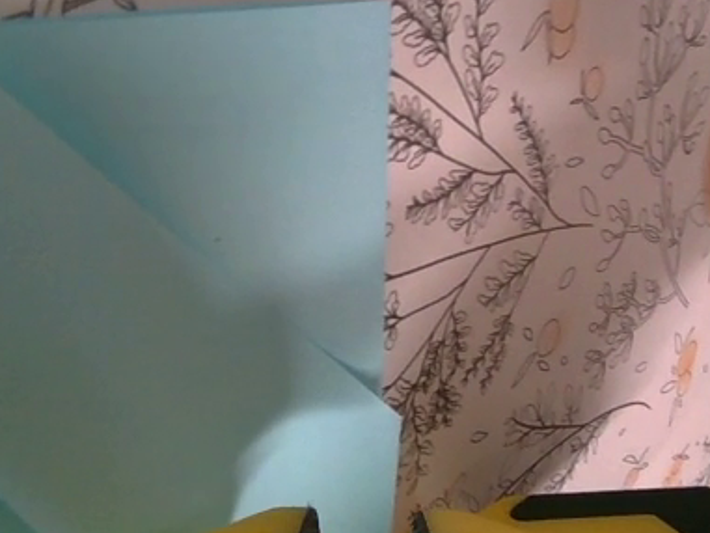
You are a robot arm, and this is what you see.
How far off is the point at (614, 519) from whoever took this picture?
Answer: About 128 mm
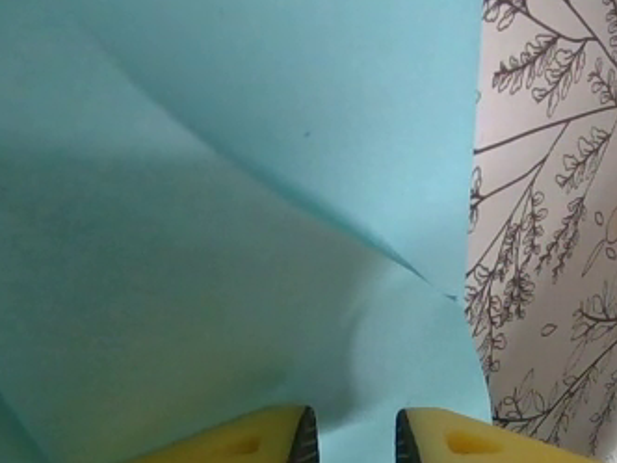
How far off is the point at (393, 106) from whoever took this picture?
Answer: About 89 mm
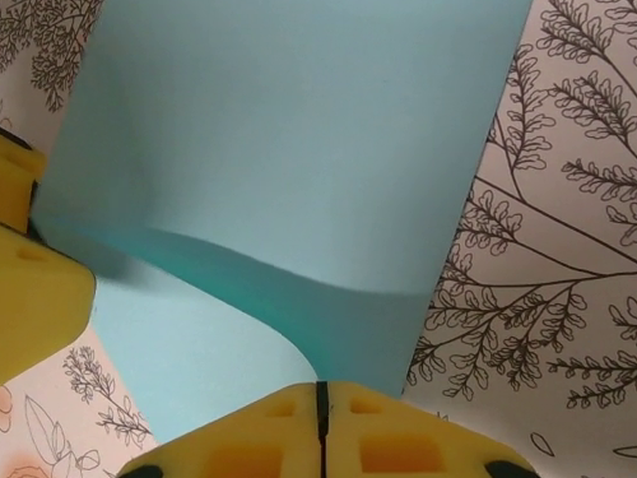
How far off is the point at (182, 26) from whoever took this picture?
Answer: About 139 mm
